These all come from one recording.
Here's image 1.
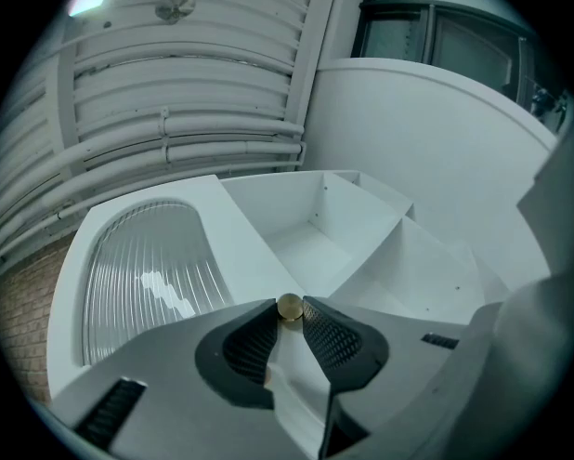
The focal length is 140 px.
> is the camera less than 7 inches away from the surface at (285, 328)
Yes.
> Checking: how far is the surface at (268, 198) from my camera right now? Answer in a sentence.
Looking through the camera, the surface at (268, 198) is about 16.9 inches away.
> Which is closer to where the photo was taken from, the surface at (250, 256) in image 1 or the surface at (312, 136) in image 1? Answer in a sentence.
Between the surface at (312, 136) in image 1 and the surface at (250, 256) in image 1, the nearer to the camera turns out to be the surface at (250, 256) in image 1.
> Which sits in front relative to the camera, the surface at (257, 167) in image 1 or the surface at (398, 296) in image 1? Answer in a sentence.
For the surface at (257, 167) in image 1 versus the surface at (398, 296) in image 1, closer to the camera is the surface at (398, 296) in image 1.
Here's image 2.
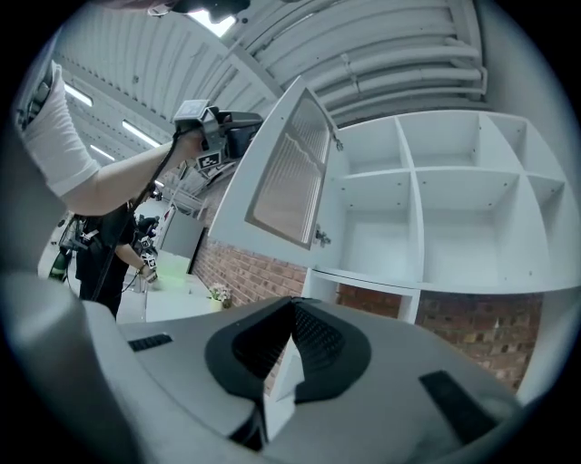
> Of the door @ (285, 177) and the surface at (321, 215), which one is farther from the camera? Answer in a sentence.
As for the surface at (321, 215) and the door @ (285, 177), the farther away is the surface at (321, 215).
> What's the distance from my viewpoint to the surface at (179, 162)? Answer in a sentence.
The camera sees the surface at (179, 162) at a depth of 9.2 inches.
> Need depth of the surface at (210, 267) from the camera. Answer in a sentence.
The z-distance from the camera to the surface at (210, 267) is 58.5 inches.
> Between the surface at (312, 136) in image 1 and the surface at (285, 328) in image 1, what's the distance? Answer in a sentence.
The vector from the surface at (312, 136) in image 1 to the surface at (285, 328) in image 1 has a length of 57.6 inches.
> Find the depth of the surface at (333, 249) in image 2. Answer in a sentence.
The distance from the camera to the surface at (333, 249) in image 2 is 20.1 inches.
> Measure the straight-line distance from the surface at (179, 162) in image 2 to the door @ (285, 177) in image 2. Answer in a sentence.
The surface at (179, 162) in image 2 and the door @ (285, 177) in image 2 sit about 9.6 inches from each other.
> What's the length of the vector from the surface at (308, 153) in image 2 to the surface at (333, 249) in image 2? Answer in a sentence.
Going straight from the surface at (308, 153) in image 2 to the surface at (333, 249) in image 2 covers 13.7 inches.
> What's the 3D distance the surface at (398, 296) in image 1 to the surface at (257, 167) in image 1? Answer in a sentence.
From the surface at (398, 296) in image 1 to the surface at (257, 167) in image 1 it is 44.6 inches.
